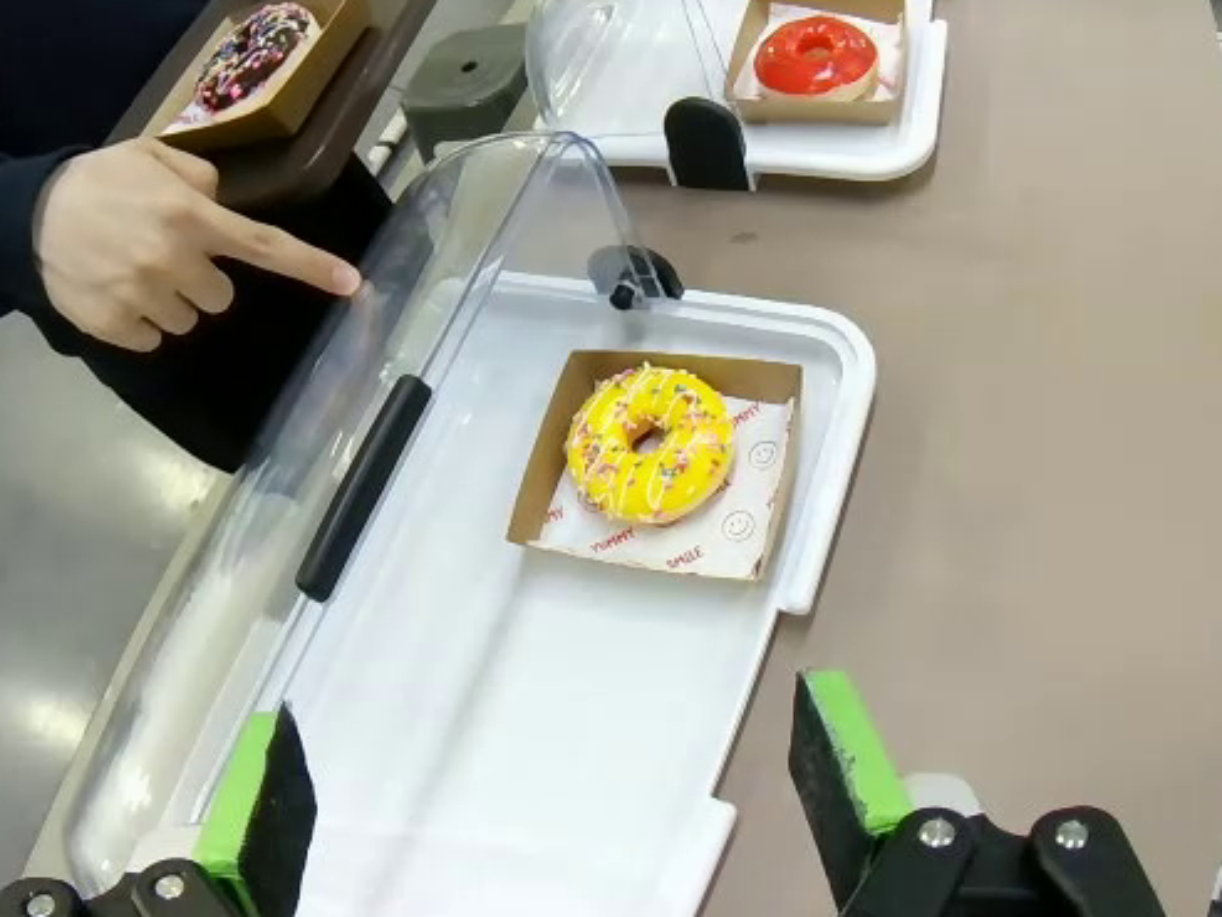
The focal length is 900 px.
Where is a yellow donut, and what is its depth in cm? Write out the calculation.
Pixel: (663, 484)
Opposite edges: (566, 443), (732, 443)
Apparent size = 732 - 566 = 166 px
Physical size ≈ 9.2 cm
Depth = focal length × physical size / apparent size = 900 × 9.2 / 166 = 49.9 cm
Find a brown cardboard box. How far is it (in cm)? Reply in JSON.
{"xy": [883, 3], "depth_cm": 61.9}
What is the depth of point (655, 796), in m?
0.414
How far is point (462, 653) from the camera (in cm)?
49.6
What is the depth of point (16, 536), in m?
2.158
